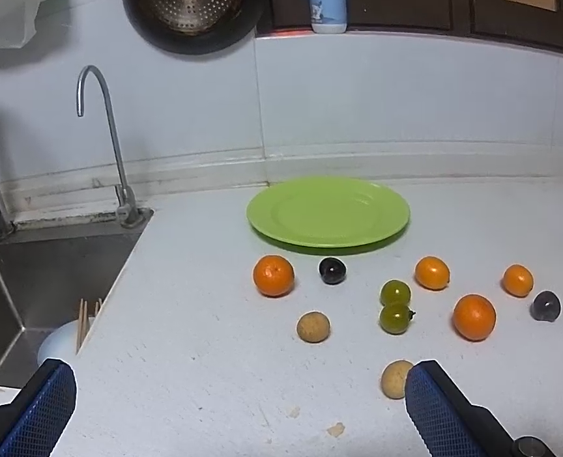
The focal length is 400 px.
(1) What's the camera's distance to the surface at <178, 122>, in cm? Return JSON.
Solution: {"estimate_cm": 63.6}
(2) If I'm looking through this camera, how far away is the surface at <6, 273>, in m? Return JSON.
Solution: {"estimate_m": 0.603}
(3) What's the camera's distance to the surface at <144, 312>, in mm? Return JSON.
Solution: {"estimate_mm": 377}
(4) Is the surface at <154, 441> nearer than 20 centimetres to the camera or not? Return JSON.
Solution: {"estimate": false}
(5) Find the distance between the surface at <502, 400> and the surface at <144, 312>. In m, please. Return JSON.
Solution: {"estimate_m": 0.336}
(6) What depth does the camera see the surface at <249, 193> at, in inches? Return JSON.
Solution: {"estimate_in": 25.3}
